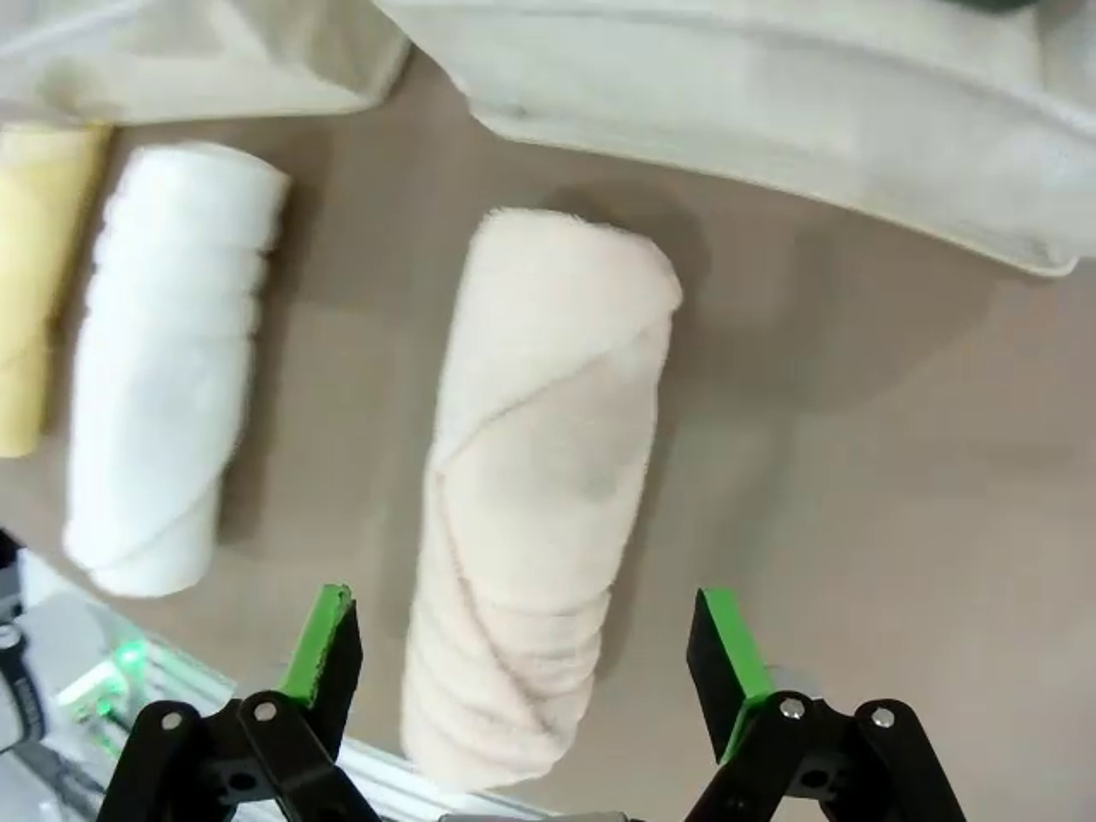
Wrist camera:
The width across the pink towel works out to 0.076 m.
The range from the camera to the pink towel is 0.199 m.
